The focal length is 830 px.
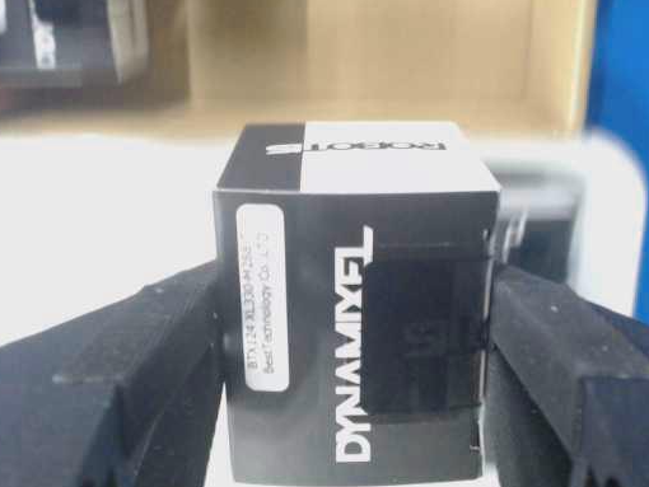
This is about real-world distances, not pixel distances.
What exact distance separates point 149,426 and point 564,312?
60 millimetres

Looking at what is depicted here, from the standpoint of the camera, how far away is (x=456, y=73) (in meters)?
0.352

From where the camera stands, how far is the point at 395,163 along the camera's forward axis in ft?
0.468

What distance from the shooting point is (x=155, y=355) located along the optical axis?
0.106 m

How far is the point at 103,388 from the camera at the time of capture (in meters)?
0.091

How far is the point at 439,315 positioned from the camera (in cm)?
13.9

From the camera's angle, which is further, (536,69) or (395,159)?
(536,69)

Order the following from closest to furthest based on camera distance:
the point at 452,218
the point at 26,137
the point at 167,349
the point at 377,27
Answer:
the point at 167,349, the point at 452,218, the point at 26,137, the point at 377,27

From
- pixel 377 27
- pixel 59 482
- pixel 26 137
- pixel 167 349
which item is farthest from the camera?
pixel 377 27

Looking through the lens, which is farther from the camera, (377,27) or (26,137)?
(377,27)

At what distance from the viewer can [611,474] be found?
0.264 ft

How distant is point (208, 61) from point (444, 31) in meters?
0.100

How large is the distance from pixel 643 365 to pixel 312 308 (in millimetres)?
56

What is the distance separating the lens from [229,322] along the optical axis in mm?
139

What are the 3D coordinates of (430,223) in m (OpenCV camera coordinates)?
(0.017, -0.003, 0.133)

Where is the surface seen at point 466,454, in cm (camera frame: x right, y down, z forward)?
(2.6, 3.8, 15.0)

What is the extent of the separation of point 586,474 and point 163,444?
0.201ft

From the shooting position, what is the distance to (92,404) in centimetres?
8.8

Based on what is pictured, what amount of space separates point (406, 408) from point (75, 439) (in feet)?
0.249

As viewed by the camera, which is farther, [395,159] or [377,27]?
[377,27]

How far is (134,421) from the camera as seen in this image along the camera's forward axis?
10.0cm

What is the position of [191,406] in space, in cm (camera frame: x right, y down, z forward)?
(-2.1, 2.6, 13.0)

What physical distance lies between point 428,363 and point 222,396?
37 millimetres
